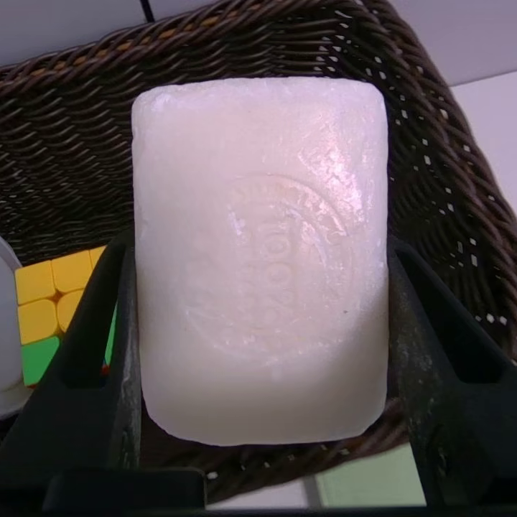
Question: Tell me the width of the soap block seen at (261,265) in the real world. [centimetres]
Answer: Best guess: 6.1 centimetres.

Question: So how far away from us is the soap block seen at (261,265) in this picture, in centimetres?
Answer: 10.8 centimetres.

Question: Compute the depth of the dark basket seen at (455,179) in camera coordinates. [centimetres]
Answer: It's about 18.0 centimetres away.

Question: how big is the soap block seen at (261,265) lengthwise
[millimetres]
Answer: Around 88 millimetres, longest side.

